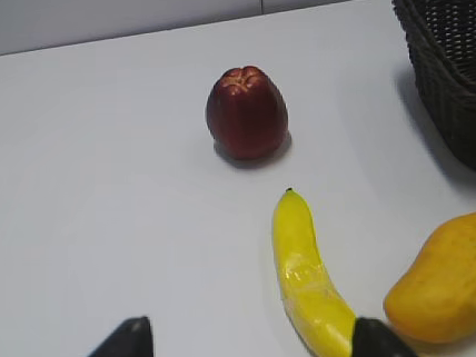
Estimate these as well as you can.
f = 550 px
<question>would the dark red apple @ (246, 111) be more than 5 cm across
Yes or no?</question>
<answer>Yes</answer>
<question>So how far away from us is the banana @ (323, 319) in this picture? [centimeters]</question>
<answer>I'd estimate 36.5 cm.</answer>
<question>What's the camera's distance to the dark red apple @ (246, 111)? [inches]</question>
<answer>Roughly 18.8 in.</answer>
